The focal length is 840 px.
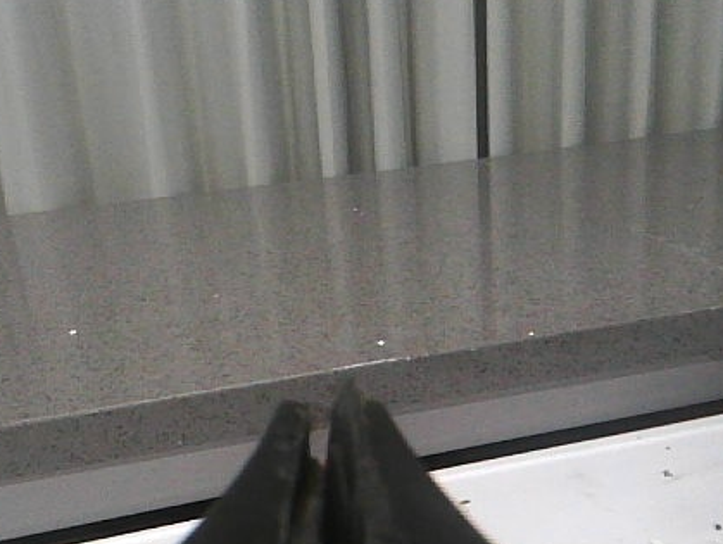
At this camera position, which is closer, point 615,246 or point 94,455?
point 94,455

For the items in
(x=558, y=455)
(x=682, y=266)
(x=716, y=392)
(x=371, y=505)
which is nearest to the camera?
(x=371, y=505)

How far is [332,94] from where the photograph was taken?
47.34 inches

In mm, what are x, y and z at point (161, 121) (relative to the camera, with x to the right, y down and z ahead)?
(-274, -206, 1152)

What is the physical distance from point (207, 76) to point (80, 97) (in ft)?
0.57

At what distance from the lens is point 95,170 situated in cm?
117.3

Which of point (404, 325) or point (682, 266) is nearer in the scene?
point (404, 325)

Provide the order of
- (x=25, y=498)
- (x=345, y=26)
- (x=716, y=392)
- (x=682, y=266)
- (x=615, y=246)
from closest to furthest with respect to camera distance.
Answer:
(x=25, y=498) → (x=716, y=392) → (x=682, y=266) → (x=615, y=246) → (x=345, y=26)

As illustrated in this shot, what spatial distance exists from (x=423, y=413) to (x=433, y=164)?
2.311 feet

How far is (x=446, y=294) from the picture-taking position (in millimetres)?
721

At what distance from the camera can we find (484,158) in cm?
129.2

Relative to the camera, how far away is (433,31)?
4.016 ft

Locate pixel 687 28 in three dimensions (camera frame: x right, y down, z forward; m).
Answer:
(0.501, -0.374, 1.326)

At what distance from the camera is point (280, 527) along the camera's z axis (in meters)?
0.08

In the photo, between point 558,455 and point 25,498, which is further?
point 558,455

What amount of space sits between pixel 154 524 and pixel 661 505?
0.35 meters

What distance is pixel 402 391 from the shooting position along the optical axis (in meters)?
0.61

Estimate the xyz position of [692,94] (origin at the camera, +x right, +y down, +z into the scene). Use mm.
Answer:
(519, -279, 1354)

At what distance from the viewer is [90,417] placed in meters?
0.56

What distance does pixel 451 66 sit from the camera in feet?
4.07

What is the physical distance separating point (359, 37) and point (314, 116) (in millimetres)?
130

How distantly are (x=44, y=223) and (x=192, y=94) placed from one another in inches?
10.75

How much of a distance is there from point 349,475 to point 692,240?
0.79 meters
